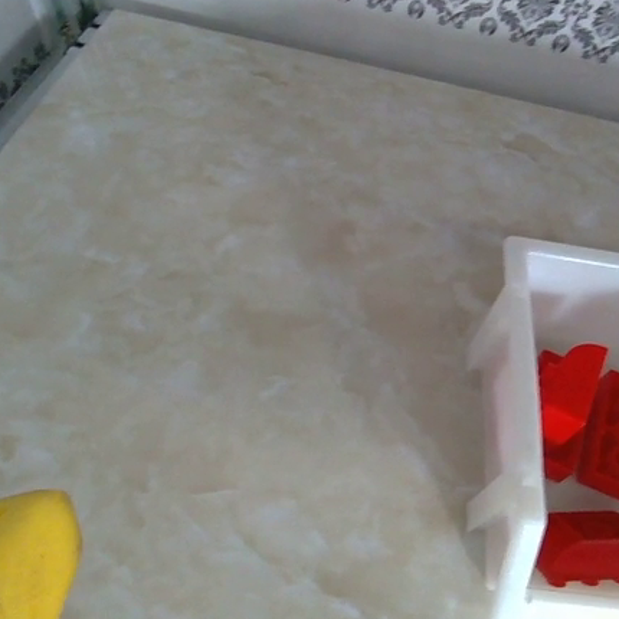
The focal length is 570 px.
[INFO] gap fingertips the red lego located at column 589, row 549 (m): 0.202
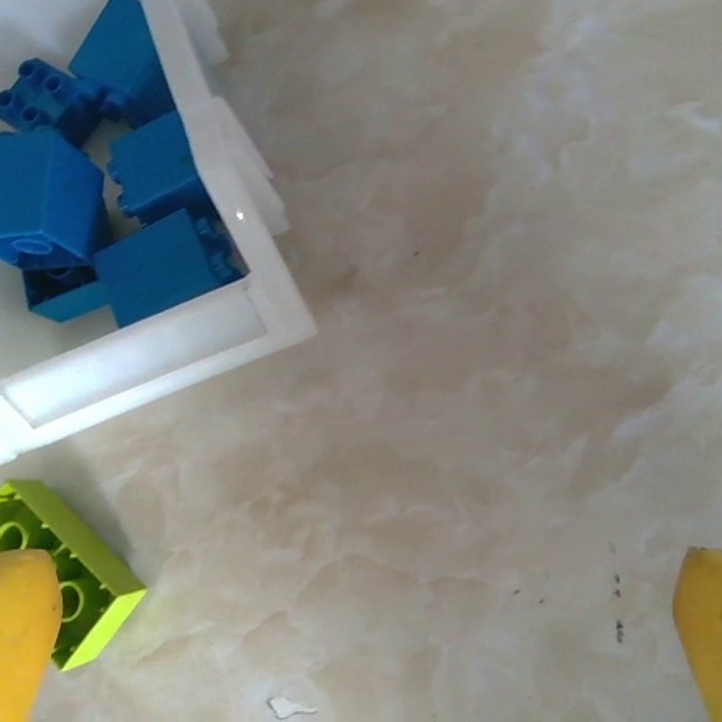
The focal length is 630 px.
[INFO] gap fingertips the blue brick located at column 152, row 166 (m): 0.191
